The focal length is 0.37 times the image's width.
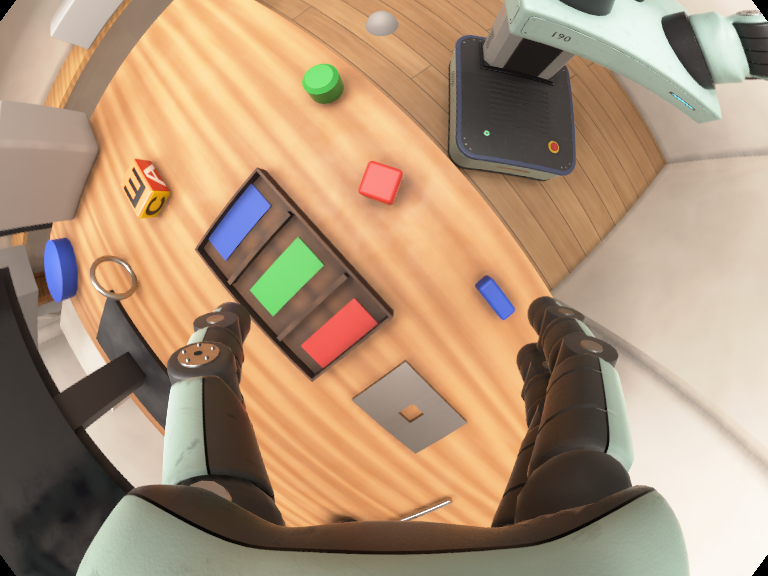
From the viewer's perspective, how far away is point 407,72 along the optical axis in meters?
1.011

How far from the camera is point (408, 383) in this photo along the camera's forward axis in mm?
328

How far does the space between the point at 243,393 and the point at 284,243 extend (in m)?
0.236

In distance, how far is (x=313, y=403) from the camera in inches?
13.90

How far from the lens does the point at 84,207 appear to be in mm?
312

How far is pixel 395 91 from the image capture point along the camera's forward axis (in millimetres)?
1039

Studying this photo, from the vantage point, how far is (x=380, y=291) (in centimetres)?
31.0

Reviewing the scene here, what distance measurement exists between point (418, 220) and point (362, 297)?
102mm

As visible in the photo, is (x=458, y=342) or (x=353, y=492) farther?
(x=353, y=492)

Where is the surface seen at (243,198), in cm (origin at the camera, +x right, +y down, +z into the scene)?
(-16.0, -10.2, 28.3)

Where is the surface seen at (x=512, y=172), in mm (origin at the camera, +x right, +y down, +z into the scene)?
(513, -461, 979)

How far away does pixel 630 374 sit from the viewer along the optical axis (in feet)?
1.970

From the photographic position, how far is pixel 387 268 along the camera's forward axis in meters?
0.303

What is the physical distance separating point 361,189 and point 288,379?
257mm

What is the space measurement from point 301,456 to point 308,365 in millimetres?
187

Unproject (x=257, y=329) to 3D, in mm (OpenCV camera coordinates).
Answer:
(-162, 53, 333)

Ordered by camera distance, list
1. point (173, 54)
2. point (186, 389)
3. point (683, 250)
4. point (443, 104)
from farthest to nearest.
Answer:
point (443, 104) > point (683, 250) > point (173, 54) > point (186, 389)

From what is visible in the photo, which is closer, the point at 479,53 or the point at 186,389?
the point at 186,389

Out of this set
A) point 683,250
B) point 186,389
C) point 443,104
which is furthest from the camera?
point 443,104

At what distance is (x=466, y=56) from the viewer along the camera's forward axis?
0.759 metres

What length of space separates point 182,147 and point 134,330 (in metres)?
0.315

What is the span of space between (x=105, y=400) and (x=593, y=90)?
2.076m

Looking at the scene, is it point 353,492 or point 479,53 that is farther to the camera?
point 479,53
